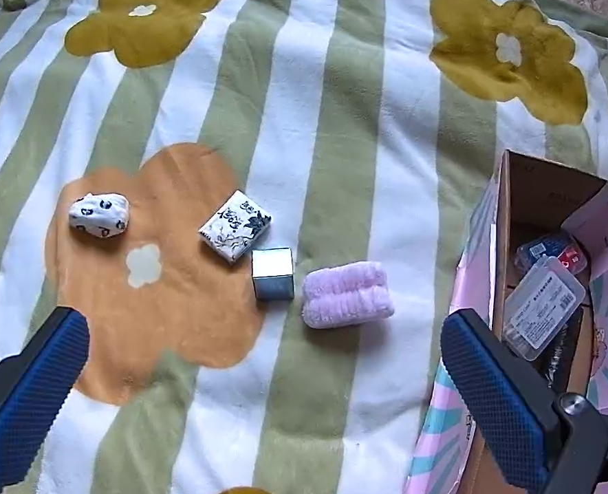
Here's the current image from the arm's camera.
direct distance the white black-printed packet located at (x=235, y=234)–the pink fluffy roll located at (x=347, y=303): 13.5cm
the open cardboard box located at (x=502, y=247) distance from lens: 31.3cm
the striped flower blanket located at (x=330, y=109) depth estimate: 48.2cm
the small silver cube located at (x=273, y=272) distance to camera: 38.4cm
